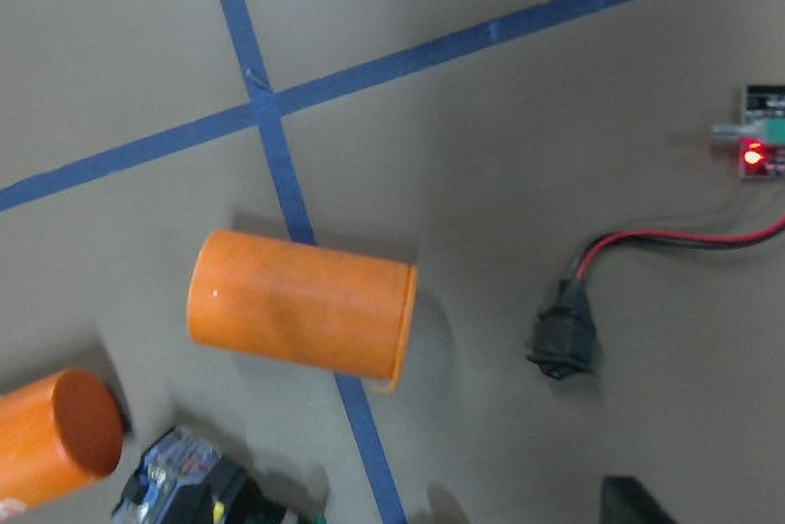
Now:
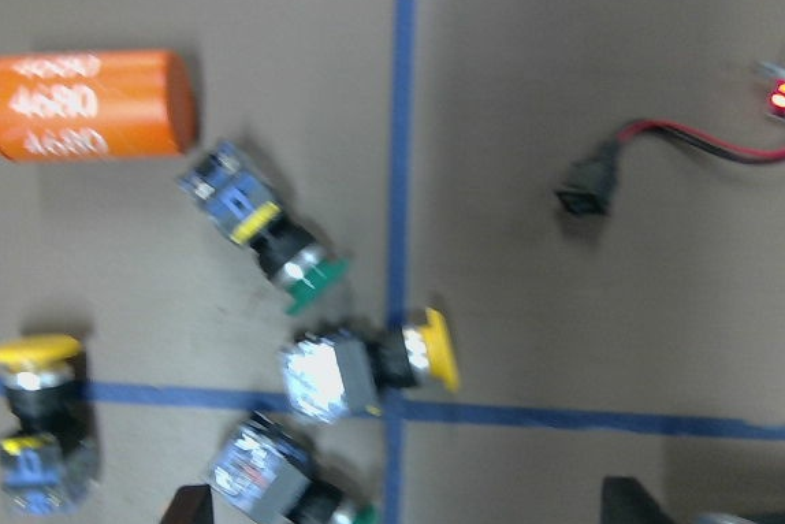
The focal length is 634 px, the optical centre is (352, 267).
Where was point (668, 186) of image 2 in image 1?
[655, 299]
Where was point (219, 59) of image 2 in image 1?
[122, 339]
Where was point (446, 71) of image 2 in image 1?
hidden
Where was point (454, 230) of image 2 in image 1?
[433, 429]
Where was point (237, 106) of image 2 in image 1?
[158, 379]
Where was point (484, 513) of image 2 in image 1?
out of view
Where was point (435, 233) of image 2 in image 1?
[413, 439]
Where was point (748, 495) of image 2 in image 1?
out of view
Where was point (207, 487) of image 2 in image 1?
on the gripper
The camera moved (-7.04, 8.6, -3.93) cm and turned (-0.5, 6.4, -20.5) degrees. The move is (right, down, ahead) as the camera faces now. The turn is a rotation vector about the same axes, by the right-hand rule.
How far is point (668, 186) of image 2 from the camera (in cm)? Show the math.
Match in image 1: (655, 299)
Lens distortion: small
Without the rotation = (655, 299) rotated by (0.5, -6.4, 20.5) degrees = (546, 380)
Shift in y = 380 - 186 = 194 px
Pixels from centre = 380 - 267 = 113 px
Depth = (focal length * move down - pixels from centre * move ahead) / shift = (634 * 8.6 - 113 * (-3.93)) / 194 = (5452.4 - (-444.09)) / 194 = 5896.49 / 194 = 30.4 cm
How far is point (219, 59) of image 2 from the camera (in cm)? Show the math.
Match in image 1: (122, 339)
Lens distortion: small
Without the rotation = (122, 339) rotated by (0.5, -6.4, 20.5) degrees = (29, 235)
Shift in x = 29 - 219 = -190 px
Pixels from centre = 29 - 352 = -323 px
Depth = (focal length * move right - pixels from centre * move ahead) / shift = (634 * (-7.04) - (-323) * (-3.93)) / (-190) = (-4463.36 - 1269.39) / (-190) = -5732.75 / (-190) = 30.2 cm
